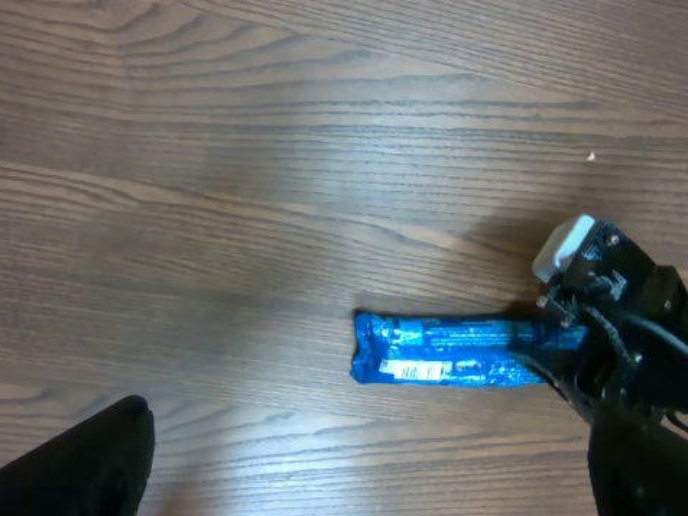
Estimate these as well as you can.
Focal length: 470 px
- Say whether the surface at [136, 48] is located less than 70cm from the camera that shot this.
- Yes.
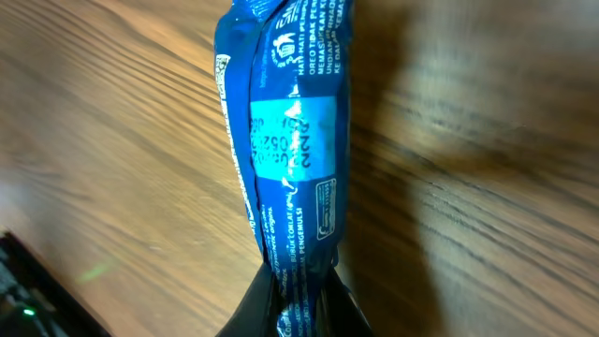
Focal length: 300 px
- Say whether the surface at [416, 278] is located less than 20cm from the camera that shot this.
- Yes.
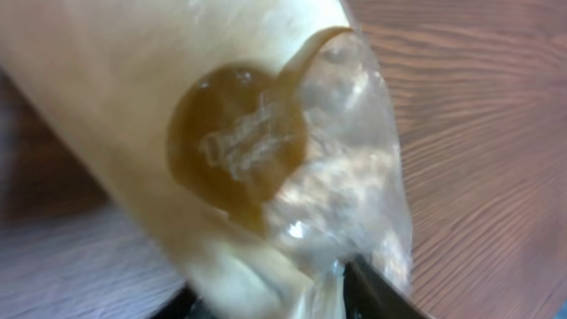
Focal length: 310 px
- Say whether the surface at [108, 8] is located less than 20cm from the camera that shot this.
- Yes.
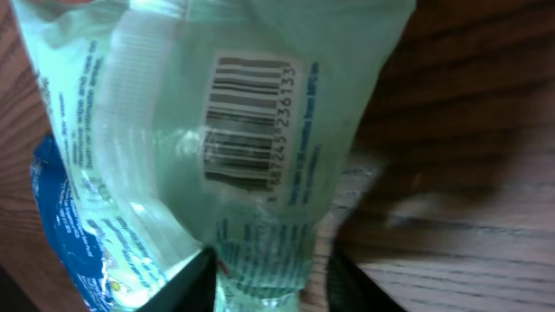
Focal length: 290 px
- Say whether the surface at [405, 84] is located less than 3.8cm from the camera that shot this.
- No.
